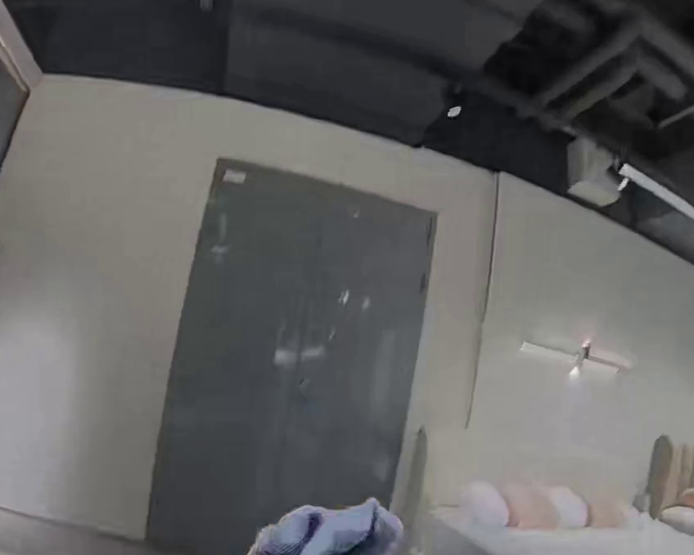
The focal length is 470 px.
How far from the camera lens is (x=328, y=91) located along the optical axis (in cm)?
276.2

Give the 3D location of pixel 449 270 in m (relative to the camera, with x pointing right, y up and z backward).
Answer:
(0.676, 0.059, -3.043)

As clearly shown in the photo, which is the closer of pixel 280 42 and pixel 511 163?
pixel 280 42

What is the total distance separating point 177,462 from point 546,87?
11.708ft

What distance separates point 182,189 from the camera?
8.759ft

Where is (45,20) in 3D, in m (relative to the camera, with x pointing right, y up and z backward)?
(-2.116, 2.017, -2.663)

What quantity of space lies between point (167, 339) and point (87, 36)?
2260 millimetres

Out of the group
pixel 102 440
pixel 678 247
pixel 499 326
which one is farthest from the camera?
pixel 678 247

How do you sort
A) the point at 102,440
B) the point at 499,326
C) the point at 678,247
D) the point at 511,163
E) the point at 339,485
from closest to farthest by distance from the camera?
1. the point at 102,440
2. the point at 339,485
3. the point at 499,326
4. the point at 511,163
5. the point at 678,247

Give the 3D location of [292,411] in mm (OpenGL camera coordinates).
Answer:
(-313, -772, -2596)

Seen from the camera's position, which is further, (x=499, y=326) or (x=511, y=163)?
(x=511, y=163)

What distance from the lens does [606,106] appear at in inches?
140.36

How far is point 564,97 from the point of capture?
10.696 feet

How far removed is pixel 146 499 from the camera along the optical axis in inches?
88.37

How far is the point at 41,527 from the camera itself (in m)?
1.905

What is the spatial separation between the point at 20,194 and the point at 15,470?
1672 millimetres

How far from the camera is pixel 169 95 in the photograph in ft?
9.095

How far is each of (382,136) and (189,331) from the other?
178.3cm

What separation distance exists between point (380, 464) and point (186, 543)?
127.2 cm

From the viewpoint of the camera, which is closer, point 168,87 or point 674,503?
point 168,87

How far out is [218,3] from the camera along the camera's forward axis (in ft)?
6.818

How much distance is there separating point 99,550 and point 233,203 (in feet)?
6.946

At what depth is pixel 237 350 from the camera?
2578 millimetres
